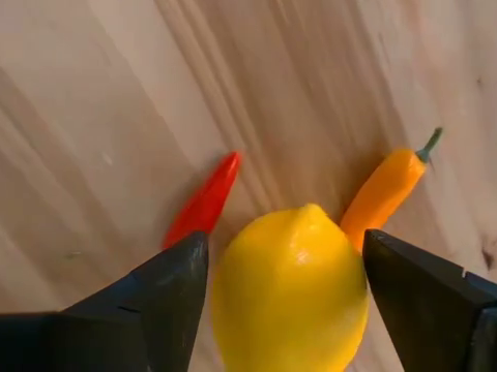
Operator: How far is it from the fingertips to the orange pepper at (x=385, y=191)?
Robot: 4.0 centimetres from the fingertips.
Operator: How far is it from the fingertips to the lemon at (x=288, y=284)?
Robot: 1.8 centimetres from the fingertips.
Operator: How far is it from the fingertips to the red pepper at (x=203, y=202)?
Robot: 3.5 centimetres from the fingertips.
